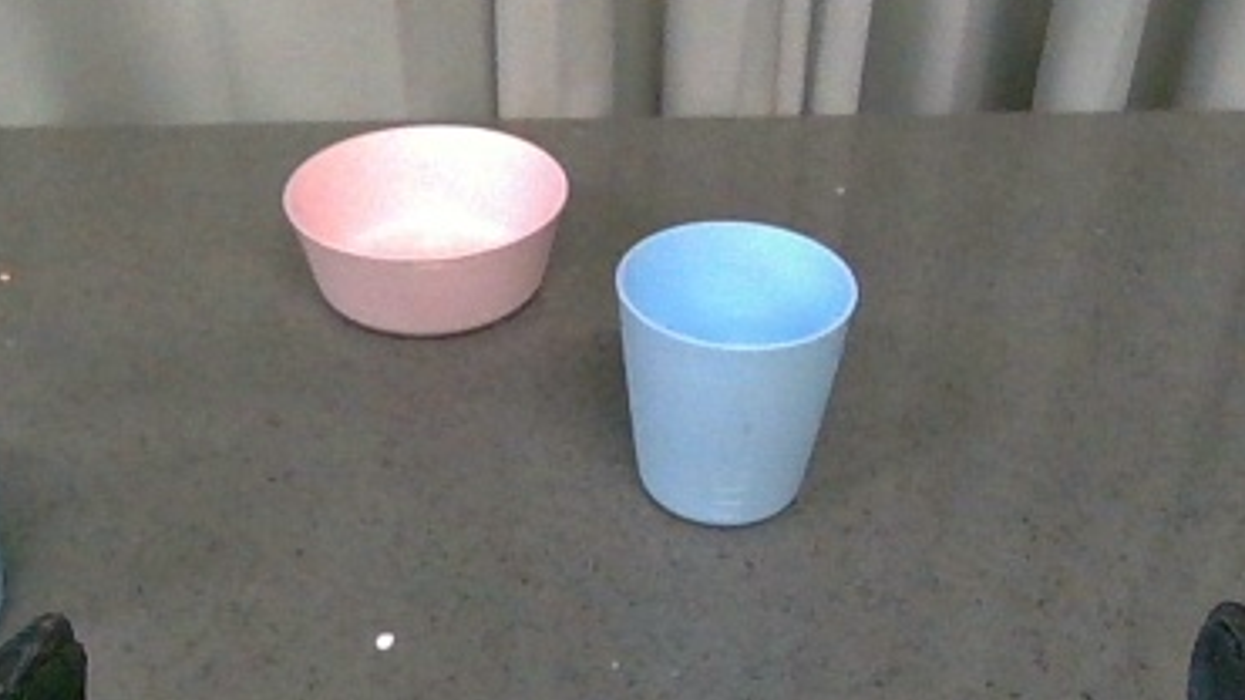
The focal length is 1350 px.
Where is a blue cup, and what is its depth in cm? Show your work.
Position in the image: (735, 311)
Endpoints: (736, 223), (736, 523)
Apparent size = 523 - 223 = 300 px
Actual size ≈ 10.5 cm
Depth = focal length * actual size / apparent size = 1350 * 10.5 / 300 = 47.2 cm
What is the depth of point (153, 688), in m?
0.399
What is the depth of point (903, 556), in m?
0.445
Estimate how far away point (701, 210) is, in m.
0.651
